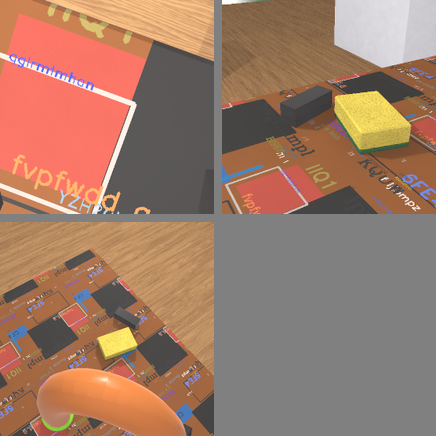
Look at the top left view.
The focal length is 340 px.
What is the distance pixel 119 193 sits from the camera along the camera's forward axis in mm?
173

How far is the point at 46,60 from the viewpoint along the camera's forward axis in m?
0.165

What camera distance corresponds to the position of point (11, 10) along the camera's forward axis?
16.3 cm

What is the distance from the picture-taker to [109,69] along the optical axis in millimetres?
161

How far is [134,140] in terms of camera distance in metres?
0.167
